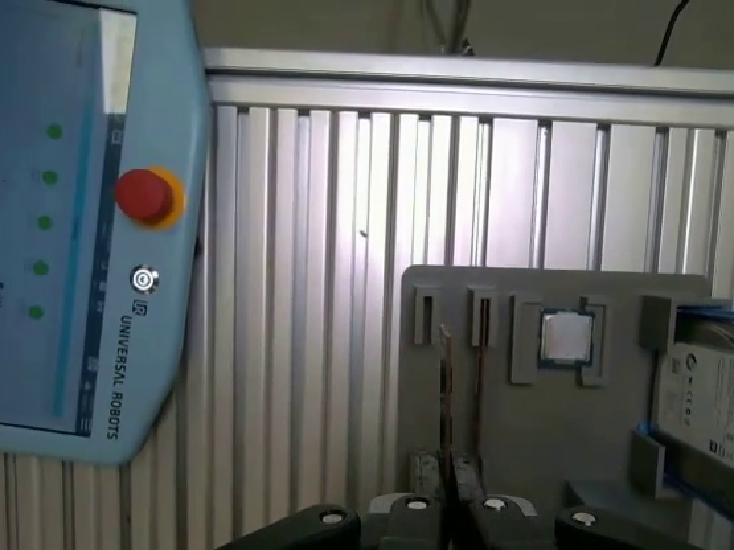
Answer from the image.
> Assuming the lens faces south, is the square silver processor chip seen at (565, 329) east or west of the pale blue handheld controller? Return JSON.
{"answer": "west"}
> Taking max over x of the image's centre point and the square silver processor chip seen at (565, 329), which would be picked, the centre or the object? Return JSON.
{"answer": "the object"}
> With y measured upward from the image's bottom edge, is the y of the square silver processor chip seen at (565, 329) less than the y of the pale blue handheld controller? Return JSON.
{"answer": "yes"}
> Ranking the objects by how close they appear to the image's bottom edge, closest first, does the square silver processor chip seen at (565, 329) rank above the pale blue handheld controller? Return JSON.
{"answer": "yes"}
